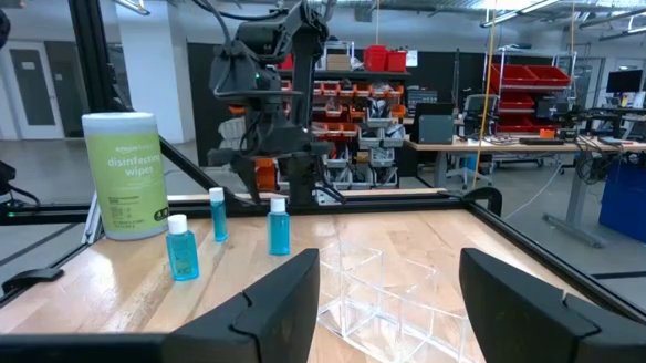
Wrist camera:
Query: Is the gap between the fingertips and the white cap at 178,219 smaller than 0.7 m? Yes or no?
Result: yes
